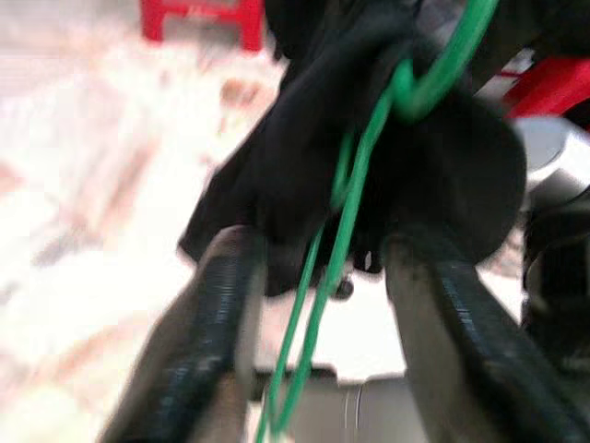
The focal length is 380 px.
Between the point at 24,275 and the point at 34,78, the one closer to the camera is the point at 24,275.
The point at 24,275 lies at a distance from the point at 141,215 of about 10 inches.
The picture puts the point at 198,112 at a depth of 38 inches.
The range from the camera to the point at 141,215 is 34 inches.
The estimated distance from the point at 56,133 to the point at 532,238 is 39 inches.
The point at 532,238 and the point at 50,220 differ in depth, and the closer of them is the point at 532,238.
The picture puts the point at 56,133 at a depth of 35 inches.
